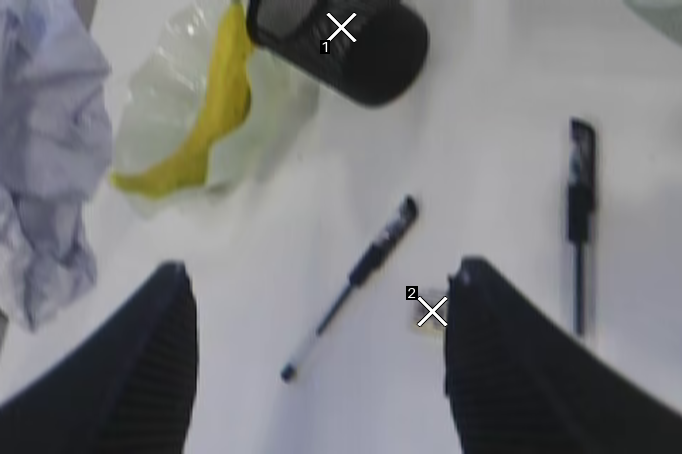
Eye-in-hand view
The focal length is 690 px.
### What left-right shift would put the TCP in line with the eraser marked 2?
right: 2.8 inches

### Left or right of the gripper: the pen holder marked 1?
right

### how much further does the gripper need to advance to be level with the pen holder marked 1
13.2 inches

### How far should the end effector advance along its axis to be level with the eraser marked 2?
8.9 inches

